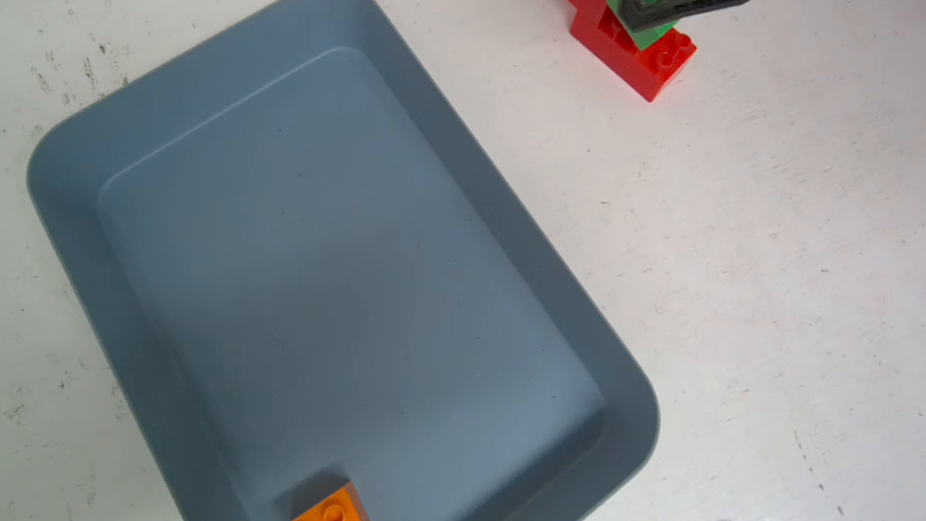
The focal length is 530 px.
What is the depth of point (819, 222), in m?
0.292
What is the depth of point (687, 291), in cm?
28.0
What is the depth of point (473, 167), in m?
0.273
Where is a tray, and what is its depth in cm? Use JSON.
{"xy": [342, 316], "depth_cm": 27.2}
